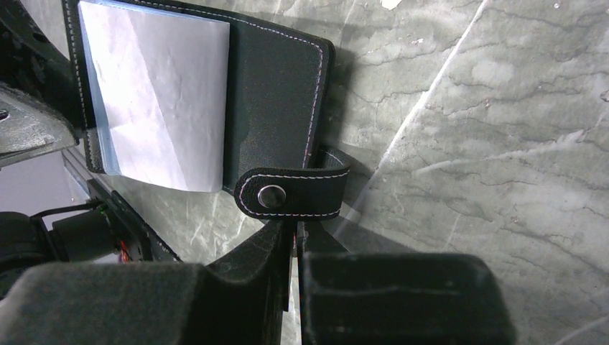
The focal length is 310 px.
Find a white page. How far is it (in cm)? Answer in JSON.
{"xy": [159, 50], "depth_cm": 14.3}
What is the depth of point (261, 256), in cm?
8.2
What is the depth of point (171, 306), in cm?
3.0
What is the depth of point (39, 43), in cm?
18.9
